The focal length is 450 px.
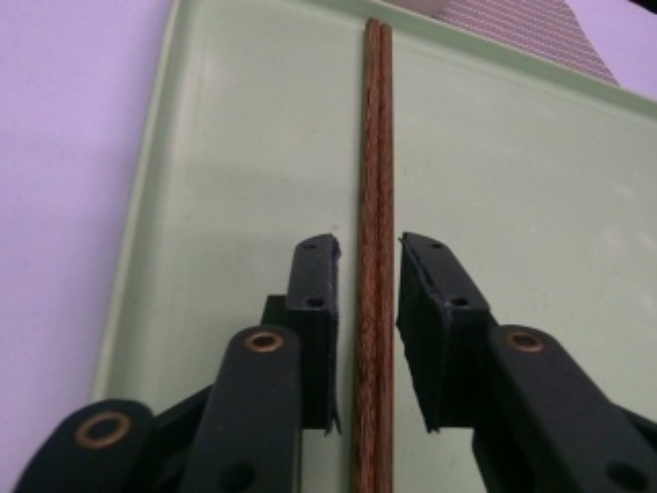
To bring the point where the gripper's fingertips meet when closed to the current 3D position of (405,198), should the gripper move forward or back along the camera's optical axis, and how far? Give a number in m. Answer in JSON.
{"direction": "forward", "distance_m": 0.057}

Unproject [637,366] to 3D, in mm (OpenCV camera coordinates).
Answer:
(116, 45, 167)

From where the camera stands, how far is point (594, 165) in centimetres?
24.2

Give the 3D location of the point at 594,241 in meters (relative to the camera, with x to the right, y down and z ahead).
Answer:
(0.120, -0.002, 0.202)

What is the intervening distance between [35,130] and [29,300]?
0.185 ft

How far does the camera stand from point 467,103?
0.747 feet

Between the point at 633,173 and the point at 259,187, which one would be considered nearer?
the point at 259,187

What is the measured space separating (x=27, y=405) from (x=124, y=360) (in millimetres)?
20

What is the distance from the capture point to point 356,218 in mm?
155

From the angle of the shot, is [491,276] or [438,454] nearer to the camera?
[438,454]

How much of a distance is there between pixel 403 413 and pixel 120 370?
7.2 centimetres

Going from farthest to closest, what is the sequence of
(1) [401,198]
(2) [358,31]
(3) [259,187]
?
(2) [358,31]
(1) [401,198]
(3) [259,187]

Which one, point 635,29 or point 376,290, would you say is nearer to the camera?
point 376,290

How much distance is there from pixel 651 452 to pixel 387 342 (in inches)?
2.66

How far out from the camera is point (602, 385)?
0.154 m

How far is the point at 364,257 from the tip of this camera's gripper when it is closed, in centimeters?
2.3

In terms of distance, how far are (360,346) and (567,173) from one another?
172 millimetres

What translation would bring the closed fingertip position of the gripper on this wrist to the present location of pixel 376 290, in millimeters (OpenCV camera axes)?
(5, 5, 14)

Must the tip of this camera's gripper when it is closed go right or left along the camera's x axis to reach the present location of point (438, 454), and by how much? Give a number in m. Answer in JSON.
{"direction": "right", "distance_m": 0.022}

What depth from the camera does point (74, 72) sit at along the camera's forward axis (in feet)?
0.485

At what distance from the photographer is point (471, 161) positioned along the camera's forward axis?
0.200m

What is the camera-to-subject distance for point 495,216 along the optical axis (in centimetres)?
18.5

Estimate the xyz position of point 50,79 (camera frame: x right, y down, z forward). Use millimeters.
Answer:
(-91, -54, 143)

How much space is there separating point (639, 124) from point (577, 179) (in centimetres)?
11.9

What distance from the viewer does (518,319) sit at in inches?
6.18

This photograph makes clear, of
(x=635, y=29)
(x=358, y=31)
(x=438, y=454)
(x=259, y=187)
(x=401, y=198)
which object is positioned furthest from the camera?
(x=635, y=29)

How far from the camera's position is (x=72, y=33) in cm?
15.8
